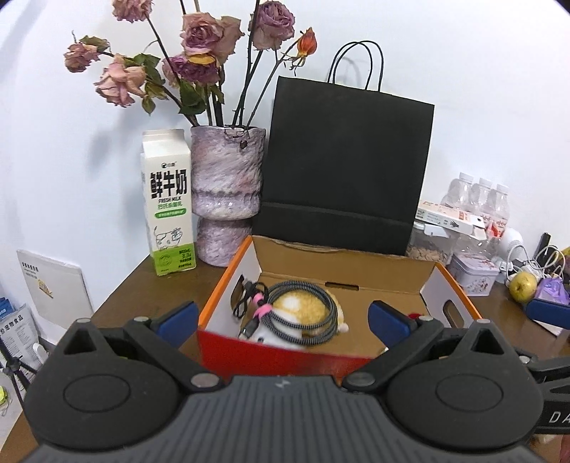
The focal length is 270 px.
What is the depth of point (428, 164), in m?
0.48
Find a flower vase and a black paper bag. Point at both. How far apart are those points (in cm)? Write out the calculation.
Flower vase: at (226, 156), depth ~ 37.5 cm
Black paper bag: at (343, 167), depth ~ 38.9 cm
Difference across the image ~ 17.5 cm
Depth difference = 38.9 - 37.5 = 1.4 cm
Total distance = sqrt(difference across the image**2 + depth difference**2) = sqrt(17.5**2 + 1.4**2) = 17.6 cm
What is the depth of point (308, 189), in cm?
40.5
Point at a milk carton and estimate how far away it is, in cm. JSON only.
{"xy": [165, 158], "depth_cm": 34.8}
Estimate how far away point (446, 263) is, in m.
0.48
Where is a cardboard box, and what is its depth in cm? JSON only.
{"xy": [420, 286], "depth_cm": 42.4}
